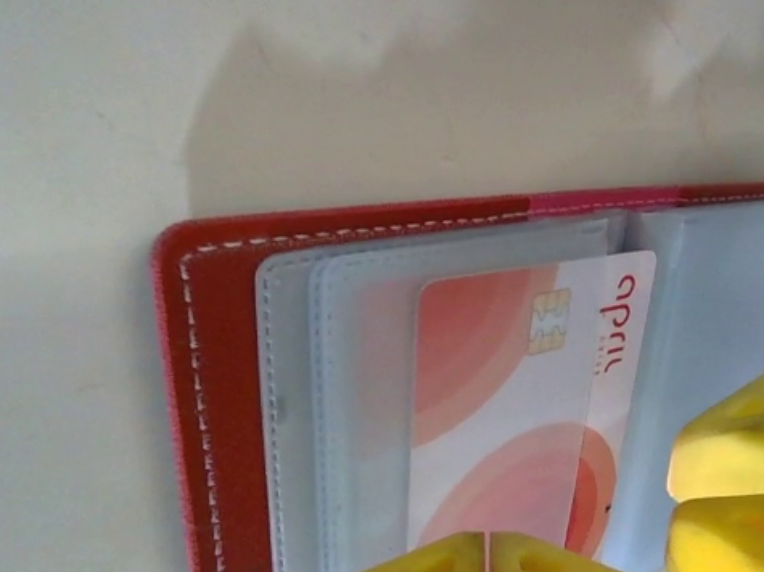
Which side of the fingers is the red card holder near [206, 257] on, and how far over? left 3.4cm
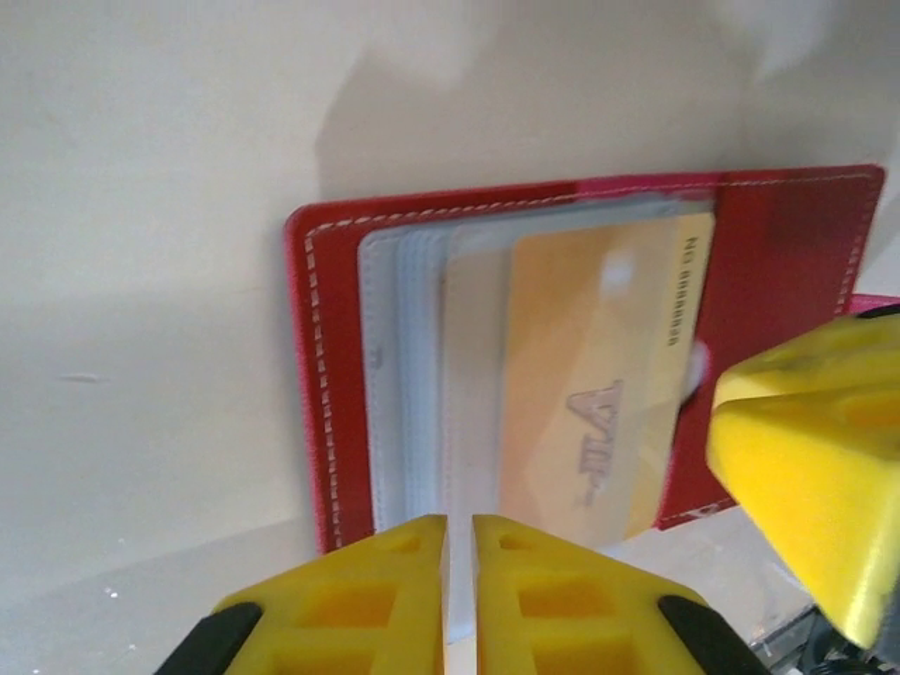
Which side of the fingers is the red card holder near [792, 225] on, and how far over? right 8.8cm
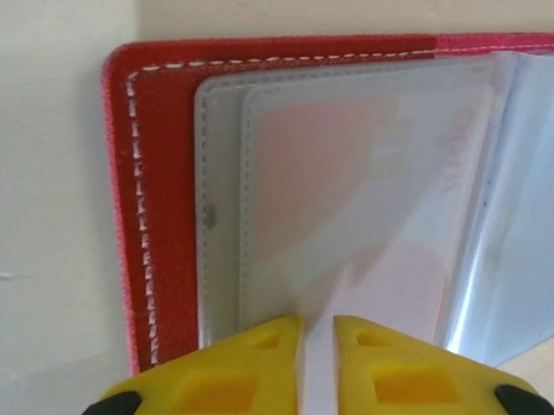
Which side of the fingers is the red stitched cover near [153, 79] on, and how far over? left 2.3cm
